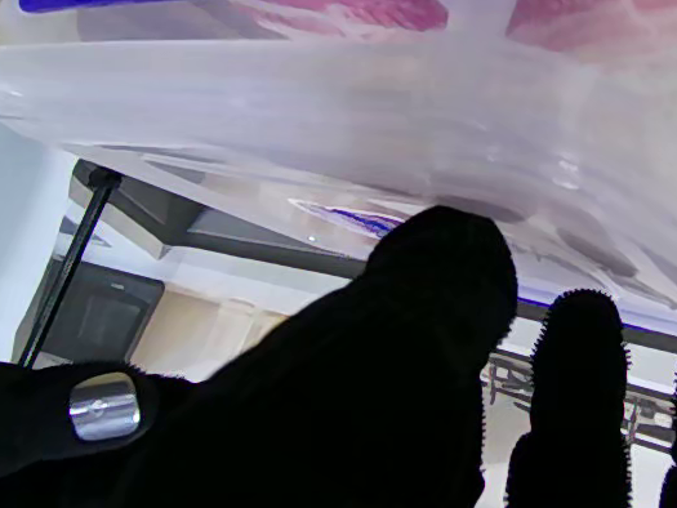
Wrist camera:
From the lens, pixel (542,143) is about 91 millimetres away.
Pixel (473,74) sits 92 millimetres from the camera.
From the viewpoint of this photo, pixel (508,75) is 91 millimetres away.
